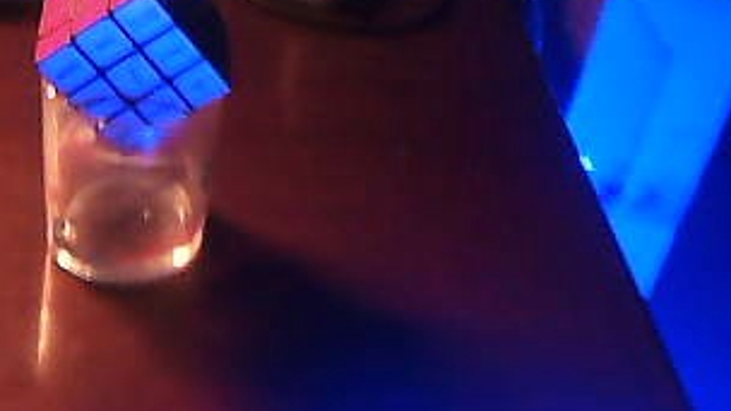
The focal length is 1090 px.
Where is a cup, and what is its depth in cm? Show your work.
Location: (126, 210)
Opposite edges: (43, 179), (208, 197)
Span in pixels = sqrt((208 - 43)^2 + (197 - 179)^2) = 166 px
Physical span ≈ 7.3 cm
Depth = focal length * physical span / span in pixels = 1090 * 7.3 / 166 = 47.9 cm
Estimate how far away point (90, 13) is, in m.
0.439
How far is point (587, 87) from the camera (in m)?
0.822
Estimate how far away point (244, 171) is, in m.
0.578
